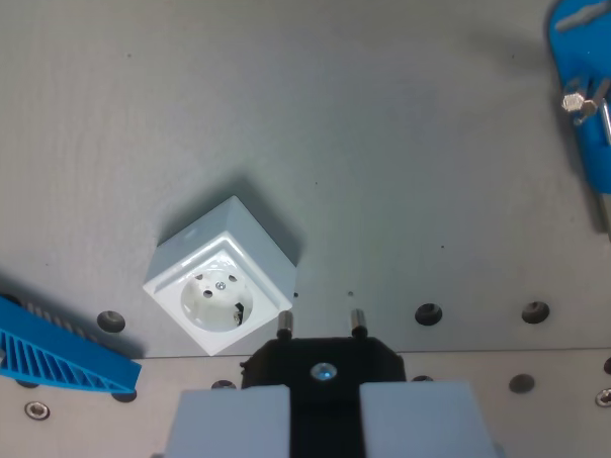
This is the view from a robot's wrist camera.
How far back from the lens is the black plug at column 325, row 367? approx. 0.119 metres
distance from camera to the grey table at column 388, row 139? approx. 0.348 metres
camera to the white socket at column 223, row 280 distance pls approx. 0.353 metres
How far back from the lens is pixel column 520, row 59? approx. 0.330 metres
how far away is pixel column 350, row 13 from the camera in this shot approx. 0.319 metres
